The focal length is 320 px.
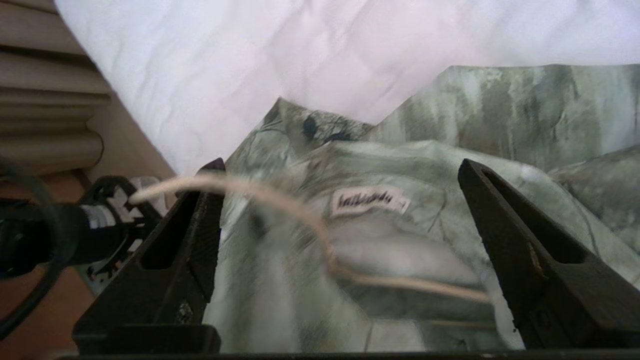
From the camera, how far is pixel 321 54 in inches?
11.70

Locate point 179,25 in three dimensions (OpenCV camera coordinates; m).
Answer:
(-0.165, -0.185, 0.377)

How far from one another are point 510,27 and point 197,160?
1.069 ft

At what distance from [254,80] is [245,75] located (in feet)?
0.04

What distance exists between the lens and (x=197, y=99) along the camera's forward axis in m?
0.37

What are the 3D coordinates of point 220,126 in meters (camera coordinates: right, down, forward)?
(-0.110, -0.062, 0.358)

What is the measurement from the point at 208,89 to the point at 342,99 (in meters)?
0.17

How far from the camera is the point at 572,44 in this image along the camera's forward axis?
0.22 meters

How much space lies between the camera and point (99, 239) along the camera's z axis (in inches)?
15.39

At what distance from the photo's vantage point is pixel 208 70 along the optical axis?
361mm

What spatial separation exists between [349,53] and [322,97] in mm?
46

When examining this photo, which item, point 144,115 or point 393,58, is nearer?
point 393,58

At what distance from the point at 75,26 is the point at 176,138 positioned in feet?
0.89

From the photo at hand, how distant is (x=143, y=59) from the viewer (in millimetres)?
417

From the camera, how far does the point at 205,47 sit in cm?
36.0

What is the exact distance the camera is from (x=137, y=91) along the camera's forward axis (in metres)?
0.43

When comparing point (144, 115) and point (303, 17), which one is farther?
point (144, 115)

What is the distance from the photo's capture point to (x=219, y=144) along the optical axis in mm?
358

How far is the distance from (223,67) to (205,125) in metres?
0.07

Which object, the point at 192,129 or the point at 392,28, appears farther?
the point at 192,129

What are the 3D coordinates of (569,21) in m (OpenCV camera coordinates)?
(0.174, -0.112, 0.220)
